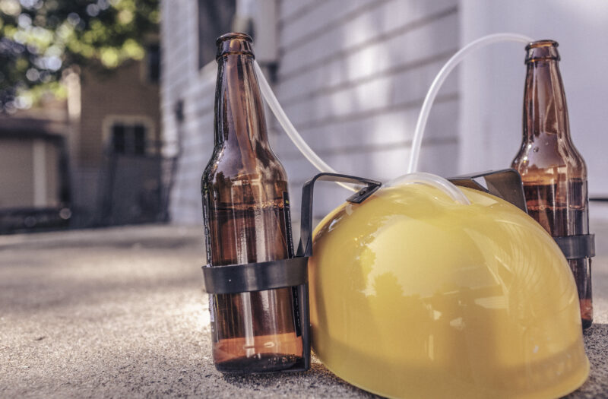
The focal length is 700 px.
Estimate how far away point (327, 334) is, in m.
0.490
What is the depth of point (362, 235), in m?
0.475
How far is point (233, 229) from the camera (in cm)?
48.1
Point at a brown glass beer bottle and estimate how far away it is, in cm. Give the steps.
Position in the image: (247, 220)
Edge pixels: (233, 33), (258, 371)
Size in the image = sqrt((258 - 233)^2 + (371 - 33)^2) = 339 px
Physical size ≈ 23.6 cm
Depth = focal length * physical size / size in the image = 700 * 23.6 / 339 = 48.7 cm
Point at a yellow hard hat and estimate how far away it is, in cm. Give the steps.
Position in the image: (443, 298)
Edge pixels: (308, 264), (580, 334)
Size in the image = sqrt((580 - 308)^2 + (334 - 264)^2) = 281 px
Physical size ≈ 18.0 cm
Depth = focal length * physical size / size in the image = 700 * 18.0 / 281 = 44.8 cm
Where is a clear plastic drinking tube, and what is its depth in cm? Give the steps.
Position in the image: (420, 121)
Edge pixels: (295, 142), (532, 39)
Size in the image = sqrt((532 - 295)^2 + (142 - 39)^2) = 258 px
Physical size ≈ 20.5 cm
Depth = focal length * physical size / size in the image = 700 * 20.5 / 258 = 55.6 cm
